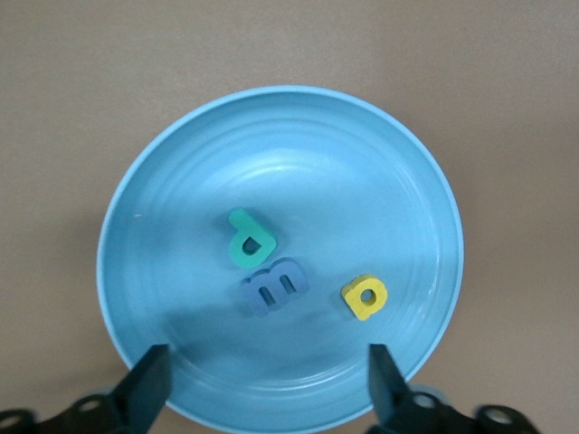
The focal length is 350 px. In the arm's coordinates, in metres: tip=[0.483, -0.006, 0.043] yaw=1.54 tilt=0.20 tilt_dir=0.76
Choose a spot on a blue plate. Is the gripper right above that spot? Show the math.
Blue plate: pixel (298, 144)
Spot straight below the gripper: (264, 311)
Offset right in the image ≈ 0.023 m
Offset up in the image ≈ 0.095 m
Image right, in the arm's axes = (cos(yaw), sin(yaw)) = (cos(1.54), sin(1.54)) = (0.031, 1.000)
Image up, in the arm's axes = (-sin(yaw), cos(yaw)) = (-1.000, 0.031)
Move = offset right * image right + offset up * image up = 0.023 * (0.031, 1.000) + 0.095 * (-1.000, 0.031) = (-0.094, 0.026) m
Target = tip + move = (0.483, -0.006) + (-0.094, 0.026) = (0.389, 0.020) m
Distance to move = sqrt((-0.094)^2 + 0.026^2) = 0.098 m
Lined up (within 0.02 m)? 0.098 >= 0.02, so no
